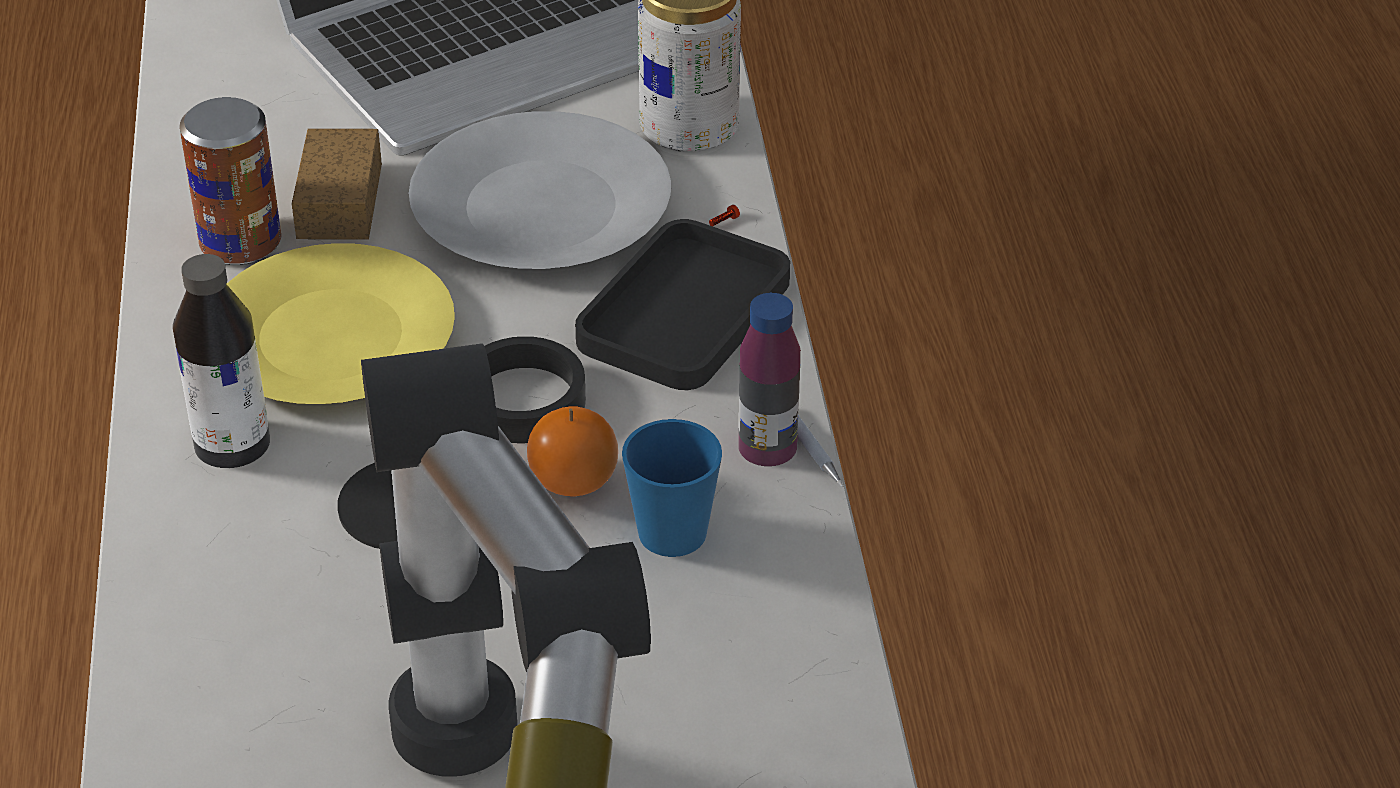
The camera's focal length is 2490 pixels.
As seen in the photo, which lies farther from the camera: the point at <796, 249> or the can at <231, 180>? Return JSON.
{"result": "point at <796, 249>"}
I need to know which of the point at <896, 569> and the cup at <672, 483> is farther from the camera. Return JSON.
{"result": "point at <896, 569>"}
Need depth of the point at <591, 66> from the camera. Report lengths in cm. Return JSON.
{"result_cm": 218}
Find the depth of the plate at <539, 190>. Report lengths in cm. Return JSON.
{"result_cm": 206}
Compute the norm of the vector from the cup at <672, 483> to the can at <231, 180>. Report lengths in cm. Return JSON.
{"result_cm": 44}
Now determine: the point at <536, 466> or the point at <614, 14>, which is farther from the camera? Return JSON.
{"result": "point at <614, 14>"}
Would you say the point at <631, 64> is behind the point at <917, 490>, depth-wise, from the camera's view? Return JSON.
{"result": false}
